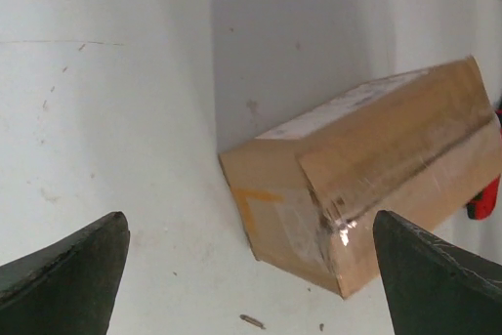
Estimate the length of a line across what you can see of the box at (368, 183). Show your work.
Real size: about 21.0 cm
Endpoints: (250, 242), (496, 120)
Apparent size = sqrt((496 - 250)^2 + (242 - 120)^2) = 275 px
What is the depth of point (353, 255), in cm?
25.2
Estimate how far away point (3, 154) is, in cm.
26.8
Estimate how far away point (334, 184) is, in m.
0.243
